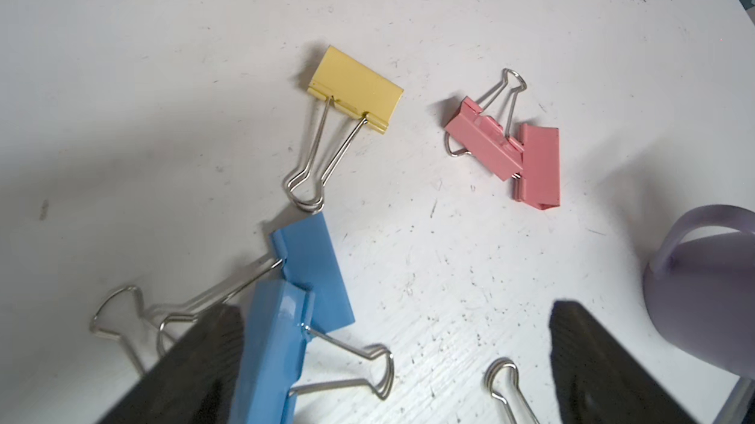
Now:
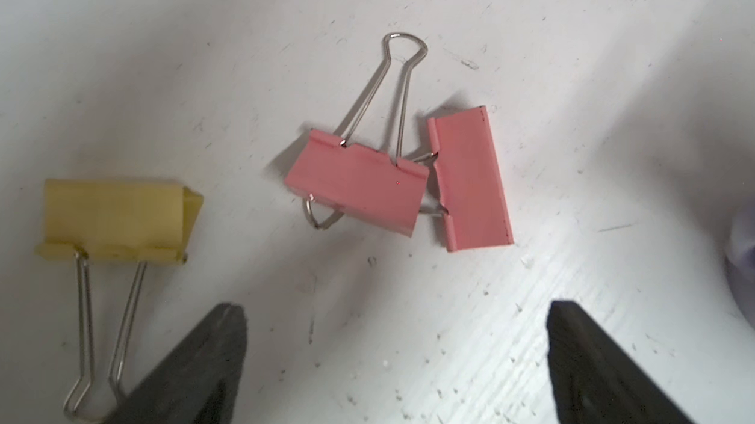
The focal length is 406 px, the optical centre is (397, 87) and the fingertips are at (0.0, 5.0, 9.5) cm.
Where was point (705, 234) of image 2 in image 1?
[636, 257]
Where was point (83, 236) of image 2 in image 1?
[337, 90]
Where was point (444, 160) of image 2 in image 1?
[528, 149]
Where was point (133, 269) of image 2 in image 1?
[354, 123]
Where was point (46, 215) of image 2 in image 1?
[320, 66]
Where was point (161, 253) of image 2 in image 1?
[375, 122]
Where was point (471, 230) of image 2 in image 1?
[535, 192]
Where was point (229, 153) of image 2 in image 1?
[408, 87]
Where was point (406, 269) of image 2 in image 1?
[489, 201]
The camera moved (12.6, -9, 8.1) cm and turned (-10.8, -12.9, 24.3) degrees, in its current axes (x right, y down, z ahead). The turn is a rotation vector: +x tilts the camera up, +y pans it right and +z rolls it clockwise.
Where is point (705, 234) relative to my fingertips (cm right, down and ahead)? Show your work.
In image 1: (636, 257)
Lens distortion: small
With the camera's turn undone = (636, 257) rotated by (10.8, 12.9, -24.3) degrees = (809, 50)
Shift in y = 50 - 234 = -184 px
Pixels from centre = 50 - 87 = -37 px
Depth = (focal length * move down - pixels from centre * move ahead) / shift = (406 * (-9) - (-37) * 8.1) / (-184) = (-3654 - (-299.7)) / (-184) = -3354.3 / (-184) = 18.2 cm
Right of the camera ~ 13.9 cm
Down from the camera ~ 6.2 cm
Offset = (right, down, depth) - fingertips = (13.9, 6.2, 18.2) - (0.0, 5.0, 9.5) = (13.9, 1.2, 8.7) cm
If I closed now, would that point be between the fingertips? no
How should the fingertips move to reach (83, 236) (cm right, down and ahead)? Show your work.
In image 1: (337, 90)
Lens distortion: small
With the camera's turn undone = (337, 90) rotated by (10.8, 12.9, -24.3) degrees = (417, 20)
Shift in x = 417 - 83 = 334 px
Pixels from centre = 417 - 397 = 20 px
Depth = (focal length * move right - pixels from centre * move ahead) / shift = (406 * 12.6 - 20 * 8.1) / 334 = (5115.6 - 162) / 334 = 4953.6 / 334 = 14.8 cm
Right of the camera ~ -11.4 cm
Down from the camera ~ 5.1 cm
Offset = (right, down, depth) - fingertips = (-11.4, 5.1, 14.8) - (0.0, 5.0, 9.5) = (-11.4, 0.1, 5.3) cm
If I closed now, would that point be between the fingertips? no
